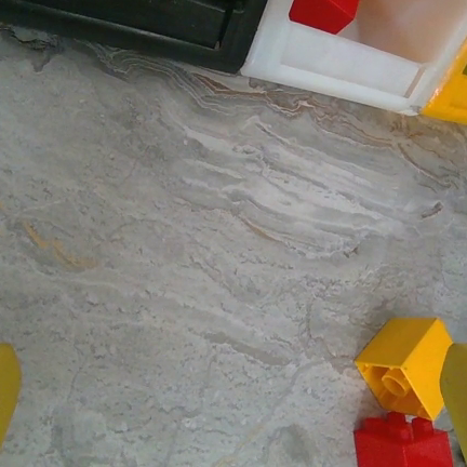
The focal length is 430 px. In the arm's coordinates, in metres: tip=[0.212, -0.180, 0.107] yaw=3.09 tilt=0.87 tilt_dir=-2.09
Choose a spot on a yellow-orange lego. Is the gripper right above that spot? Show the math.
Yellow-orange lego: at (399, 364)
Spot straight below the gripper: (121, 354)
Gap right in the image: about 0.125 m
Gap up in the image: about -0.006 m
Image right, in the arm's axes = (cos(yaw), sin(yaw)) = (cos(3.09), sin(3.09)) = (-0.999, 0.052)
Image up, in the arm's axes = (-sin(yaw), cos(yaw)) = (-0.052, -0.999)
Move = gap right * image right + gap up * image up = 0.125 * (-0.999, 0.052) + (-0.006) * (-0.052, -0.999) = (-0.125, 0.012) m
New position = tip + move = (0.212, -0.180) + (-0.125, 0.012) = (0.087, -0.168) m
Length of the move = sqrt((-0.125)^2 + 0.012^2) = 0.126 m
Lined up (within 0.02 m)? 0.126 >= 0.02, so no
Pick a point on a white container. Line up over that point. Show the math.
White container: at (387, 62)
Spot straight below the gripper: (121, 354)
Gap right in the image: about 0.120 m
Gap up in the image: about 0.148 m
Image right, in the arm's axes = (cos(yaw), sin(yaw)) = (cos(3.09), sin(3.09)) = (-0.999, 0.052)
Image up, in the arm's axes = (-sin(yaw), cos(yaw)) = (-0.052, -0.999)
Move = gap right * image right + gap up * image up = 0.120 * (-0.999, 0.052) + 0.148 * (-0.052, -0.999) = (-0.128, -0.142) m
New position = tip + move = (0.212, -0.180) + (-0.128, -0.142) = (0.084, -0.322) m
Length of the move = sqrt((-0.128)^2 + (-0.142)^2) = 0.191 m
Lined up before the move (within 0.02 m)? 0.191 >= 0.02, so no
